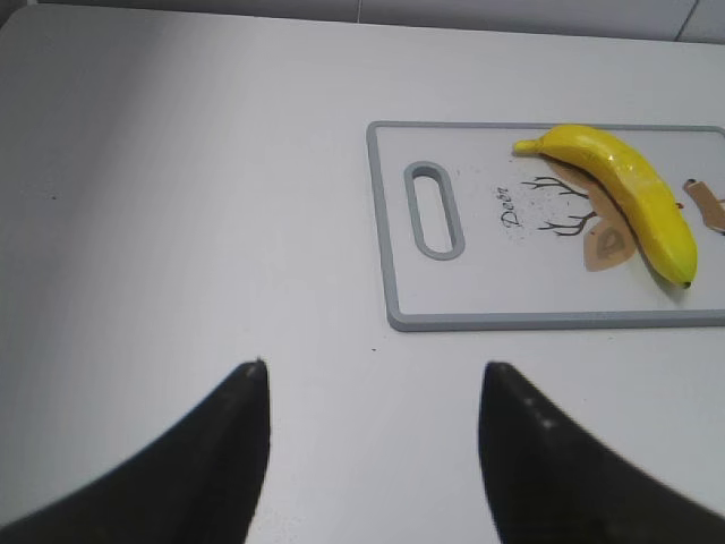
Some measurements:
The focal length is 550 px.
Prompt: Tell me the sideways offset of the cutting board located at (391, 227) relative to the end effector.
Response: right by 1.7 cm

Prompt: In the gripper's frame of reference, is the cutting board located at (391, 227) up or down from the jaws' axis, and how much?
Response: down by 6.3 cm

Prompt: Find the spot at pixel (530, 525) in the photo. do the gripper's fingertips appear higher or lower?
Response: higher

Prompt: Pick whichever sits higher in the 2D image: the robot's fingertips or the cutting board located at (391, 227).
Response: the cutting board located at (391, 227)

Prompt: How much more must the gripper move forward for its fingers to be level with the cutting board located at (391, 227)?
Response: 32.5 cm

